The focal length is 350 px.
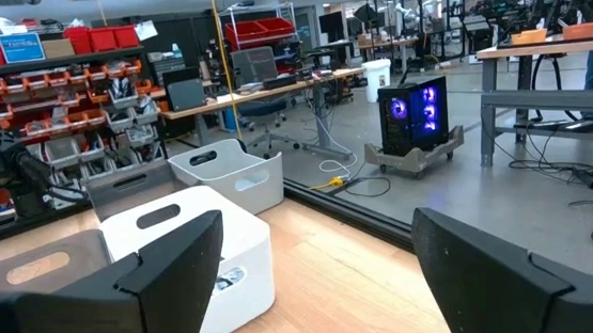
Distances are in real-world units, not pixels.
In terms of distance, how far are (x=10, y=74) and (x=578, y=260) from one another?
2.745m

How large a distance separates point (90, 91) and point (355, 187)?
1.787 m

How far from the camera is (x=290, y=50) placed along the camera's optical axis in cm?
339.5

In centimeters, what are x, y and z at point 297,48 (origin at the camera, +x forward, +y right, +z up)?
(340.2, 0.7, 117.1)

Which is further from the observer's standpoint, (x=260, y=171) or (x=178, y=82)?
(x=178, y=82)

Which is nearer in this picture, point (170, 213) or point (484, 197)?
point (170, 213)

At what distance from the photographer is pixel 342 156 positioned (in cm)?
297.0

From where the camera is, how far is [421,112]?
2.553 metres

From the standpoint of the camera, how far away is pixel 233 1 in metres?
4.422

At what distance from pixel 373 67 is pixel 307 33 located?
45.60 inches

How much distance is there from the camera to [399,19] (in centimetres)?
448.7

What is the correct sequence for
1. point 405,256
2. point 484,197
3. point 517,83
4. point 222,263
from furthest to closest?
1. point 517,83
2. point 484,197
3. point 405,256
4. point 222,263

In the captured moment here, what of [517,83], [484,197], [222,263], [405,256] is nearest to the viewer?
[222,263]

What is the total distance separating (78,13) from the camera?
393.8cm

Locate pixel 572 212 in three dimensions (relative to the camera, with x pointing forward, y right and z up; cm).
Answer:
(179.7, 140.2, -23.6)

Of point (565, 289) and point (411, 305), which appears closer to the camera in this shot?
point (565, 289)

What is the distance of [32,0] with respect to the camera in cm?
363.8

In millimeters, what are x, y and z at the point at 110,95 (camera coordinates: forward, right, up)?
(1992, -1107, 423)

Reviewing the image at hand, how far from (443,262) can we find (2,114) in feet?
7.185

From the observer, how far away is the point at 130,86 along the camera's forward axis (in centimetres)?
205.6

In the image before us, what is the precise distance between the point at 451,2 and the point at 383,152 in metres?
2.922

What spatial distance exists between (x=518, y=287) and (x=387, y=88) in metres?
2.617

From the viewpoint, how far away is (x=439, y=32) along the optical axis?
441.4 centimetres
